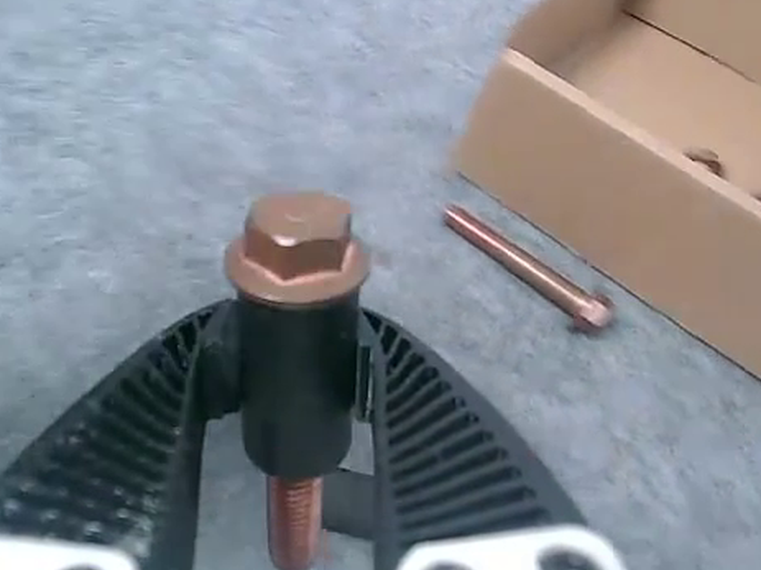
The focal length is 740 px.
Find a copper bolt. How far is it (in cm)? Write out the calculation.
Pixel: (589, 309)
Opposite edges: (445, 223), (607, 323)
Apparent span = sqrt((607 - 445)**2 + (323 - 223)**2) = 190 px
Real span ~ 7.3 cm
Distance from the camera = focal length * real span / apparent span = 740 * 7.3 / 190 = 28.4 cm
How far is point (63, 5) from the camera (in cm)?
35.3
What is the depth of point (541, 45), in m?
0.340
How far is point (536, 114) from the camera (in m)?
0.285
